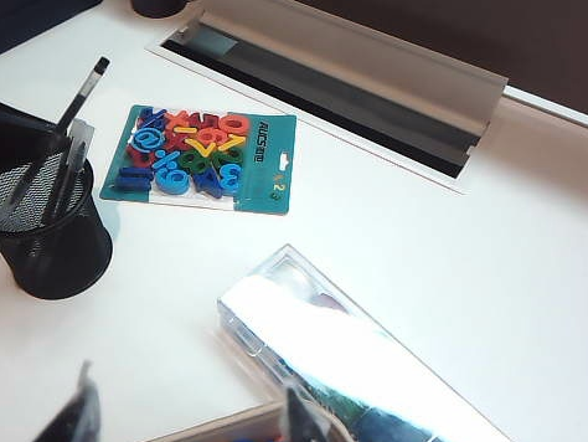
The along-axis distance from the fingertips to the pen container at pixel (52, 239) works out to 25.6 cm.
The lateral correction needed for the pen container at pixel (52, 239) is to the left.
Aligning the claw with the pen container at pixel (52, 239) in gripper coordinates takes 13.1 cm to the left and 16.8 cm down.
